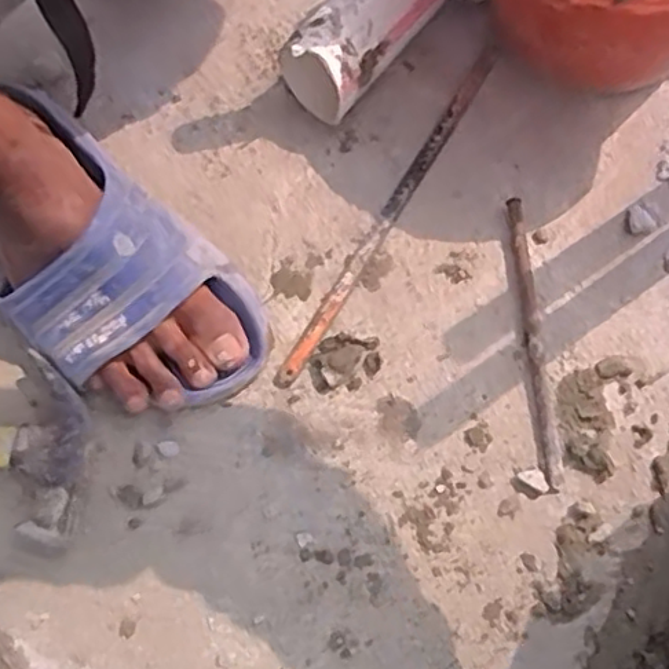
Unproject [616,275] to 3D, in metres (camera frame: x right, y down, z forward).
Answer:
(0.192, -0.040, 0.520)

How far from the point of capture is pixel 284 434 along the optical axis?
1.592 ft

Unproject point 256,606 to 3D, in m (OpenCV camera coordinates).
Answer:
(-0.045, 0.159, 0.441)

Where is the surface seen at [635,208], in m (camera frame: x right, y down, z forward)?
(0.211, -0.088, 0.538)

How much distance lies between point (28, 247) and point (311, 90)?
221mm

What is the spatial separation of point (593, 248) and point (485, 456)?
0.558 ft

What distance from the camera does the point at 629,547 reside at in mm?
448

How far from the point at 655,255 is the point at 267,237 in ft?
0.883

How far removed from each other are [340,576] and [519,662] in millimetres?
115

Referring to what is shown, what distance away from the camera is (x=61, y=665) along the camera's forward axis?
432 mm

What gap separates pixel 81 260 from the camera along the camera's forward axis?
1.513ft

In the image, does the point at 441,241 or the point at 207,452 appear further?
the point at 441,241

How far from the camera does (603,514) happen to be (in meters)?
0.457

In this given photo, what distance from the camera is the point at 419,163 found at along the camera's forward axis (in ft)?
1.838

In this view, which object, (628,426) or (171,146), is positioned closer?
(628,426)

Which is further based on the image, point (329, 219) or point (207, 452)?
point (329, 219)

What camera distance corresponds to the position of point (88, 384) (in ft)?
1.582

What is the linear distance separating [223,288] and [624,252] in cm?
27.3

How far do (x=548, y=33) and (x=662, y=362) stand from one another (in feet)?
0.753

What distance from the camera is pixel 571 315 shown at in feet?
1.675

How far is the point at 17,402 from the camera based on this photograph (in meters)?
0.500
